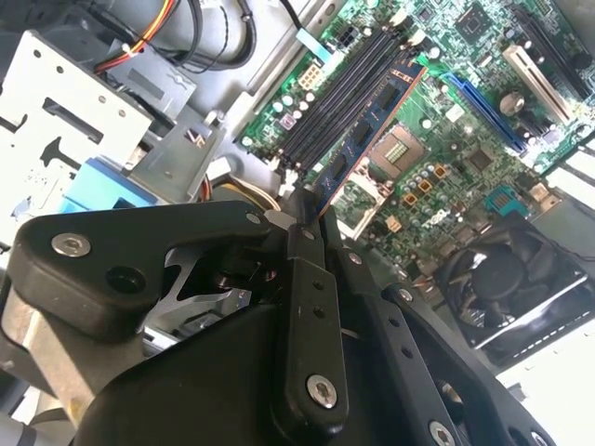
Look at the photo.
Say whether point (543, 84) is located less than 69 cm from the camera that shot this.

yes

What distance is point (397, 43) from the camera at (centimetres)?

about 28.8 cm

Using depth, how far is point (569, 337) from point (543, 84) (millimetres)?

about 199 mm

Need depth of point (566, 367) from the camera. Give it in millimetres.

about 256 mm

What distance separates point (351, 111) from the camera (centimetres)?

about 31.5 cm

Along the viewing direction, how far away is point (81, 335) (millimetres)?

about 65 mm

